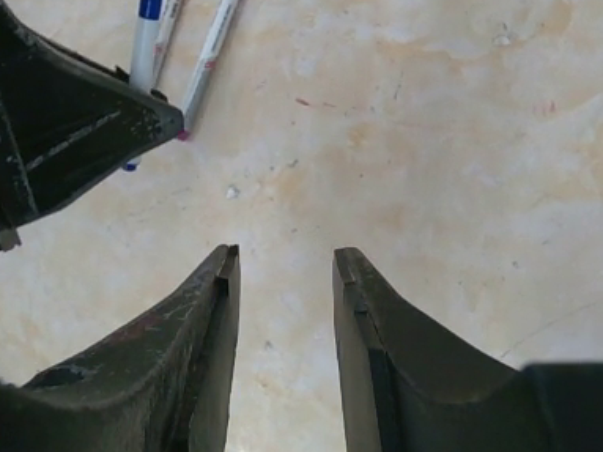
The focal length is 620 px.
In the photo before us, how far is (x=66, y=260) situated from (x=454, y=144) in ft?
0.885

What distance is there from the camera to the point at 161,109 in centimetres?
26.1

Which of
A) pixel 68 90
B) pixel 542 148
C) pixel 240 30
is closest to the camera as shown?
pixel 68 90

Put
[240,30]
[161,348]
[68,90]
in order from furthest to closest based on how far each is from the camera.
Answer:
[240,30]
[68,90]
[161,348]

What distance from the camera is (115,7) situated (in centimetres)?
42.2

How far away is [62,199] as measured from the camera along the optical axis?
9.35 inches

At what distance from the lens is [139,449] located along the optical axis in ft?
0.196

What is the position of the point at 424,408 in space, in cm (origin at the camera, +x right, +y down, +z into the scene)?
(1.1, 1.7, 5.9)

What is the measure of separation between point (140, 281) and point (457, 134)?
21.3cm

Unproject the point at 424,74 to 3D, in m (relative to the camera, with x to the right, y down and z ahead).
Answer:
(0.064, -0.079, 0.316)

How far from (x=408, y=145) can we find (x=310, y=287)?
0.301 feet

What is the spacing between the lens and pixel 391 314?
0.103 meters

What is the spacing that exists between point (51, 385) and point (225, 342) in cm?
5.6

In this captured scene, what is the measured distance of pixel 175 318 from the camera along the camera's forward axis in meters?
0.101

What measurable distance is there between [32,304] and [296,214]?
0.213m

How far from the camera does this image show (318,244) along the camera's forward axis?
336mm

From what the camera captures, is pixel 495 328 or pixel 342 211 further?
pixel 342 211

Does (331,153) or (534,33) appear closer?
(534,33)

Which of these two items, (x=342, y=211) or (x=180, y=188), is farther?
(x=180, y=188)

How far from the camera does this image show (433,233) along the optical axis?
308 millimetres

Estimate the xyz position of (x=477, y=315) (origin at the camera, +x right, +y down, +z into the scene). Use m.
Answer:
(0.084, 0.042, 0.296)

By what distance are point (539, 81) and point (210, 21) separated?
205mm

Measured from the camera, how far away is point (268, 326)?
346 mm
